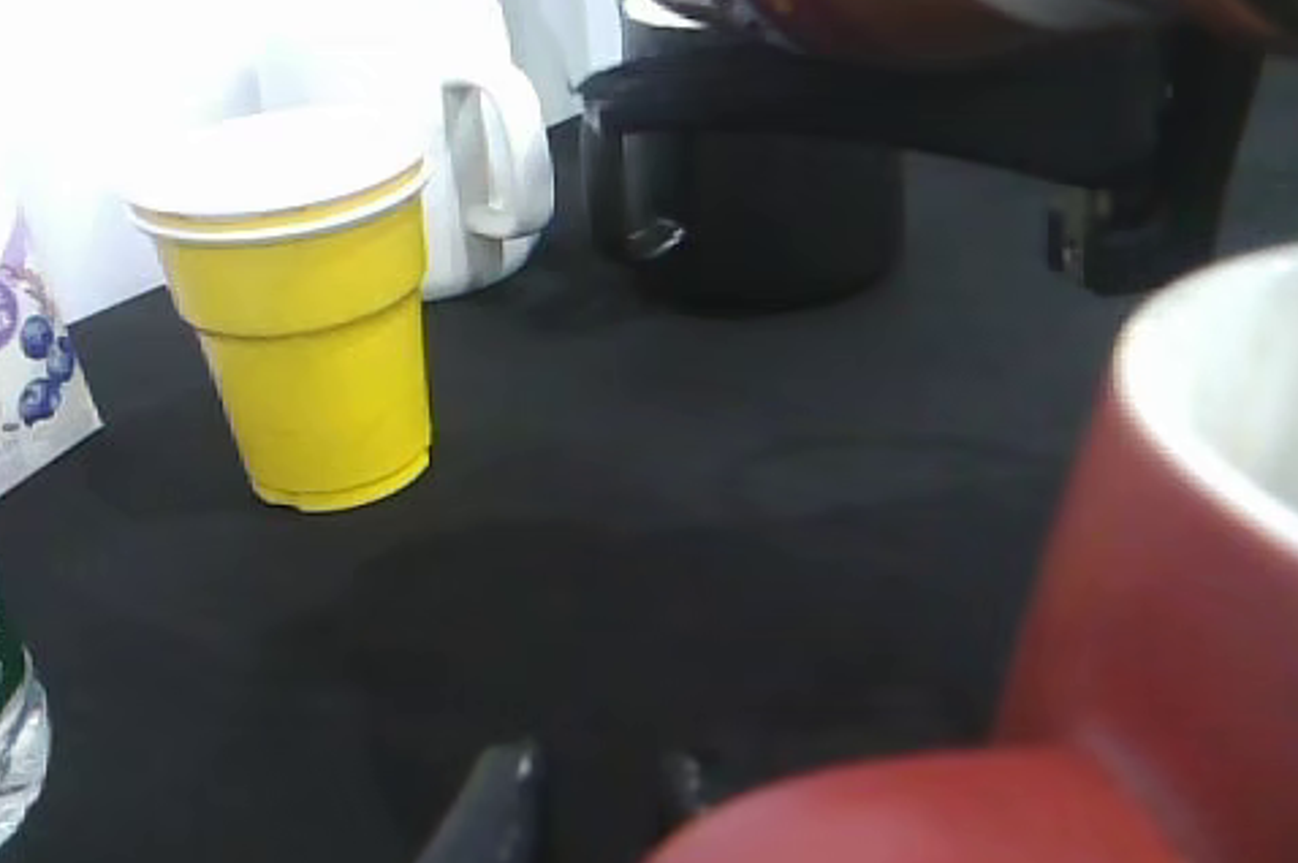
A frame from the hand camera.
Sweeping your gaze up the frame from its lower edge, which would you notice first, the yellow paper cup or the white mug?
the yellow paper cup
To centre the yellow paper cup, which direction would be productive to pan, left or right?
left
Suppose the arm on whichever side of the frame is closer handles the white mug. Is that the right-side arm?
no
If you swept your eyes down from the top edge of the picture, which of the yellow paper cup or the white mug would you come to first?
the white mug
